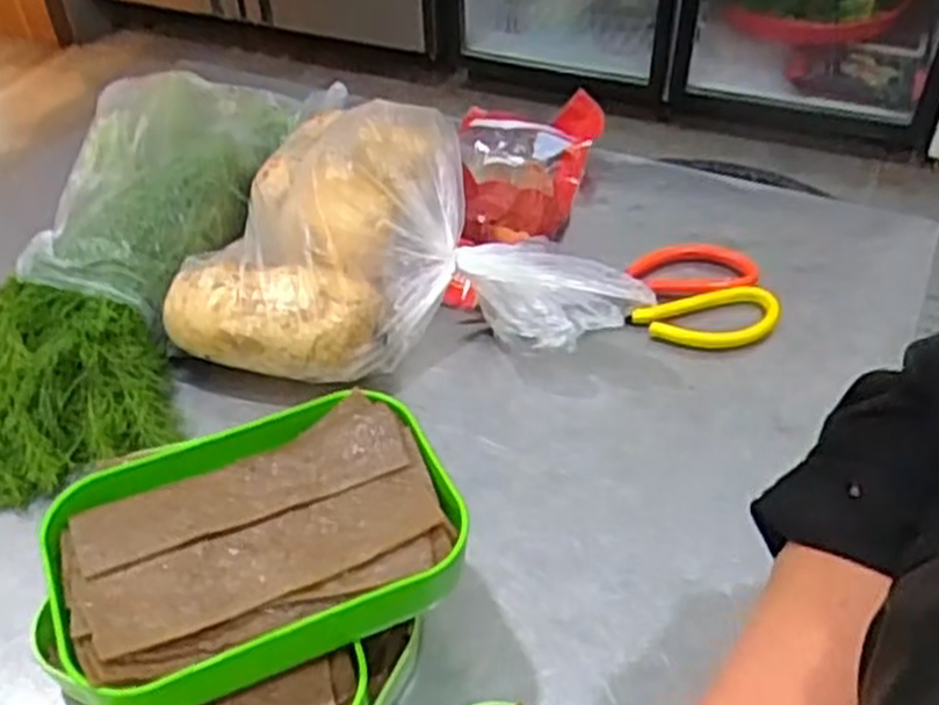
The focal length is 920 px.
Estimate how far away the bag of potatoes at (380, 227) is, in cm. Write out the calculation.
Endpoints: (178, 348), (633, 277)
True size ≈ 34.0 cm
Size in the image = √((633 - 178)² + (348 - 277)²) = 461 px
Distance = focal length · true size / size in the image = 920 · 34.0 / 461 = 67.9 cm
